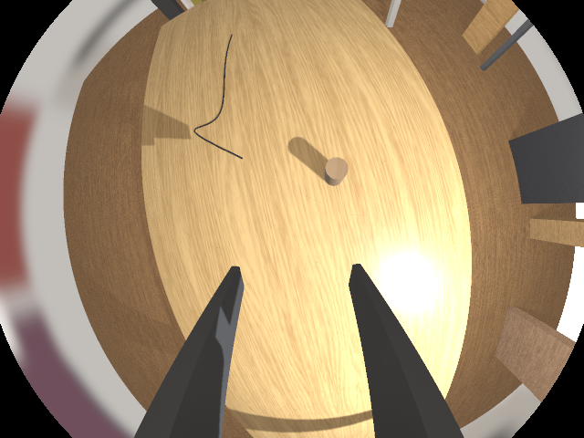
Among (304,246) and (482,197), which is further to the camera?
(482,197)

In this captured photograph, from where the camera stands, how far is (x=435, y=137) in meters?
0.290

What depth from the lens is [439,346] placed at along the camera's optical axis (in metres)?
0.300

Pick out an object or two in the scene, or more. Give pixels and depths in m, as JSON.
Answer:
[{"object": "cylinder", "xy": [335, 171], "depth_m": 0.257}]

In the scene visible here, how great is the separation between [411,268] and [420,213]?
4.19 inches

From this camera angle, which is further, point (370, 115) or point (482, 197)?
point (482, 197)

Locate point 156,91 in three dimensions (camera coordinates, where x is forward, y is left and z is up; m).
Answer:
(0.381, 0.400, 0.376)

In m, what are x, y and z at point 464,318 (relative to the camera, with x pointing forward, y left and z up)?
(0.289, -0.417, -0.242)

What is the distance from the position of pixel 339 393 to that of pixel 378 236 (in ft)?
1.373

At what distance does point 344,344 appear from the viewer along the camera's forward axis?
13.16 inches

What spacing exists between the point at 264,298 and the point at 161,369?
8.366 ft

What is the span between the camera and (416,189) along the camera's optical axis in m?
0.303

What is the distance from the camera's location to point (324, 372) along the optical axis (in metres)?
0.343

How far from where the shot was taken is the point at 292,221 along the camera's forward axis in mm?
339

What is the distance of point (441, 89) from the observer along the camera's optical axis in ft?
3.114

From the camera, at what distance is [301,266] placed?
34.0cm

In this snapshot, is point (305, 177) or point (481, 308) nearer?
point (305, 177)

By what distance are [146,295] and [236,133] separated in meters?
1.904
